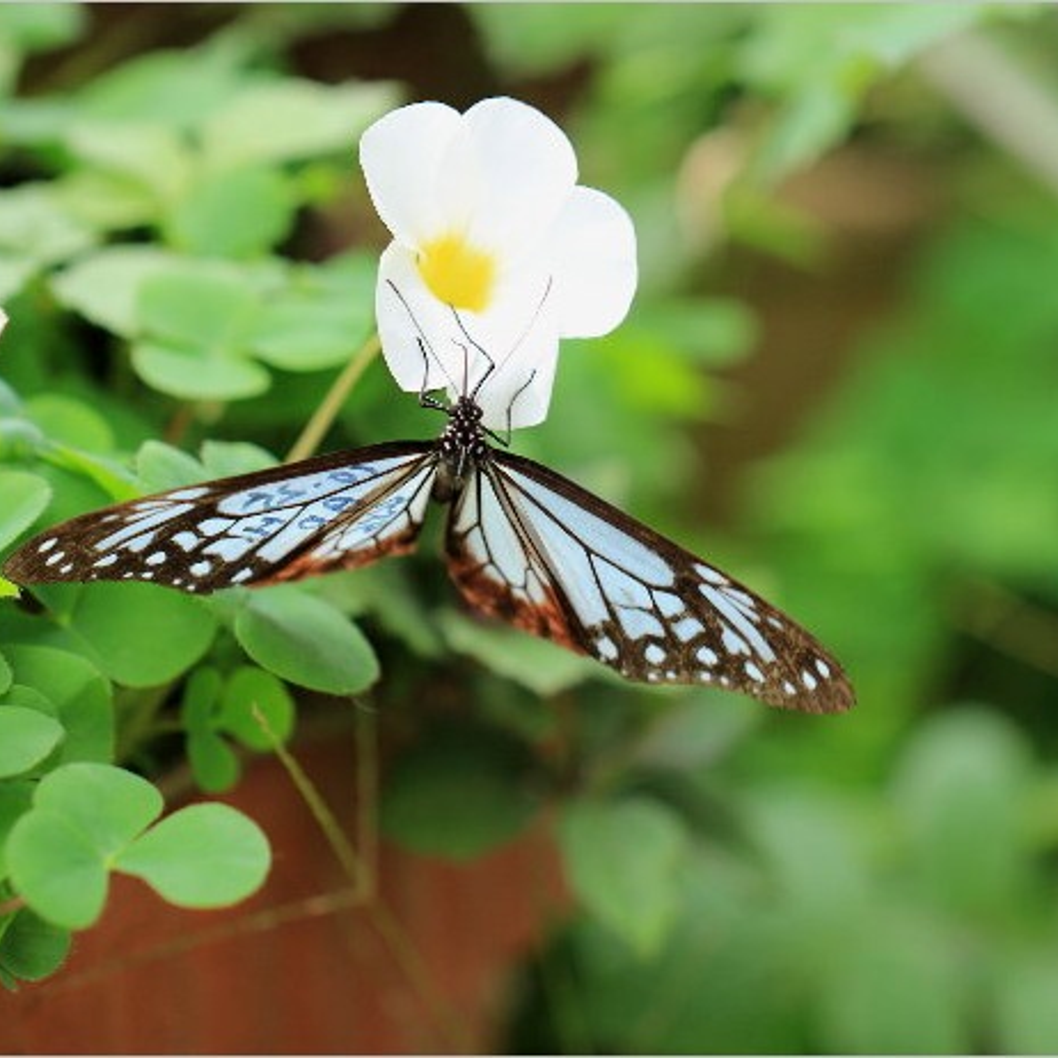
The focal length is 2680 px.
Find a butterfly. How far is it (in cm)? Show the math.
Pixel: (486, 559)
Edges: (33, 539), (837, 662)
Span in pixels = √((837 − 33)² + (662 − 539)²) = 813 px
Physical span ≈ 9.3 cm
Depth = focal length × physical span / span in pixels = 2680 × 9.3 / 813 = 30.7 cm
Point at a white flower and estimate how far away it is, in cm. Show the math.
Pixel: (491, 253)
Edges: (456, 111), (532, 424)
Span in pixels = √((532 − 456)² + (424 − 111)²) = 322 px
Physical span ≈ 3.6 cm
Depth = focal length × physical span / span in pixels = 2680 × 3.6 / 322 = 30.0 cm
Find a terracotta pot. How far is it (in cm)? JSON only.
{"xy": [282, 953], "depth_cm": 39.8}
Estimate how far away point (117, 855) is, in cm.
29.2
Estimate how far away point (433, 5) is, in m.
0.535
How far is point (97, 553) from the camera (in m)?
0.298
